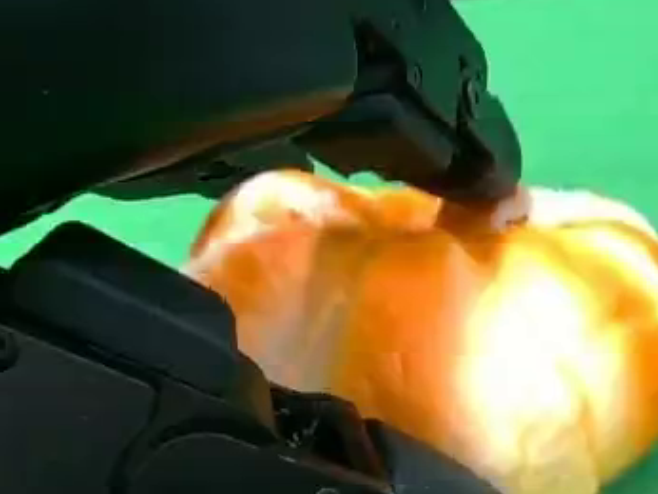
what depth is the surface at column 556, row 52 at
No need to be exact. ~36 centimetres
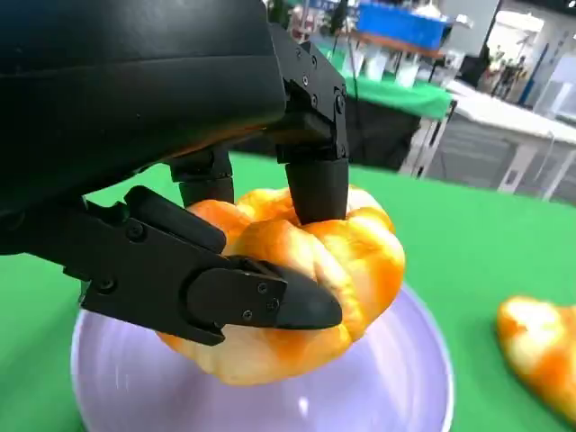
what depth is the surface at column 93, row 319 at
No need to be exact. ~17 centimetres
